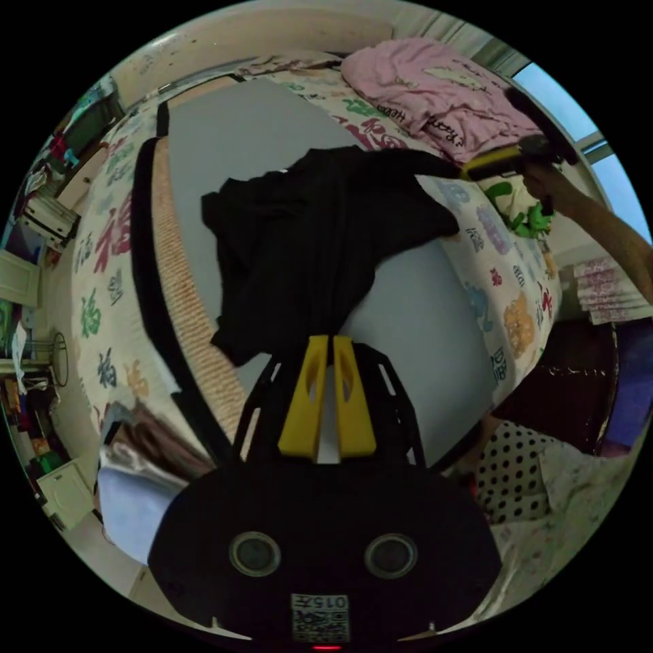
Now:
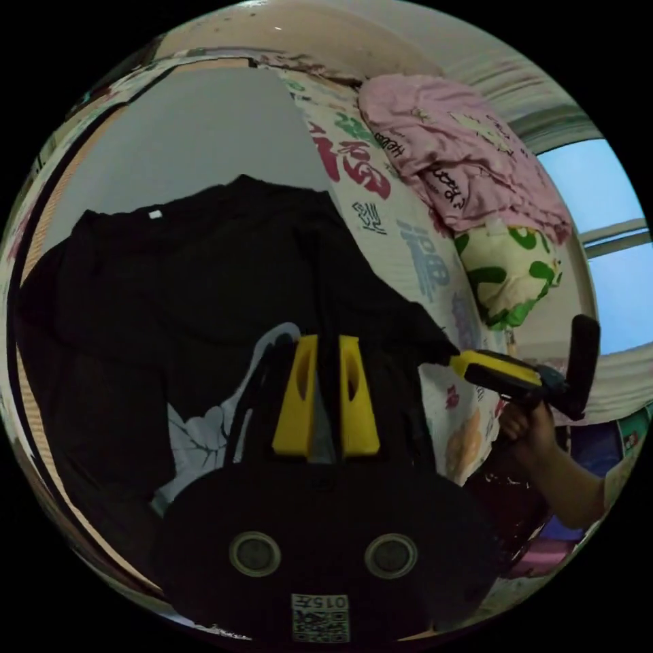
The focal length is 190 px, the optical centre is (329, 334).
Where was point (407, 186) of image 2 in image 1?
[418, 141]
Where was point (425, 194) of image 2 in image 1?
[433, 142]
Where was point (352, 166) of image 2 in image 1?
[379, 140]
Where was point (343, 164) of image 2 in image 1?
[373, 140]
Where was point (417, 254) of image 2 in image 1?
[441, 185]
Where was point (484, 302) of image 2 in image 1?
[504, 211]
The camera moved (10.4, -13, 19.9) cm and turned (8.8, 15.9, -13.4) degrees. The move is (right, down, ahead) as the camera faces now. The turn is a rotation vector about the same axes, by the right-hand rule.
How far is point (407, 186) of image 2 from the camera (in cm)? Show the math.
Match in image 1: (418, 141)
Lens distortion: too large to triangulate
Depth ≈ 41.3 cm
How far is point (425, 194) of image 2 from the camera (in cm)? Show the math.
Match in image 1: (433, 142)
Lens distortion: too large to triangulate
Depth ≈ 43.6 cm
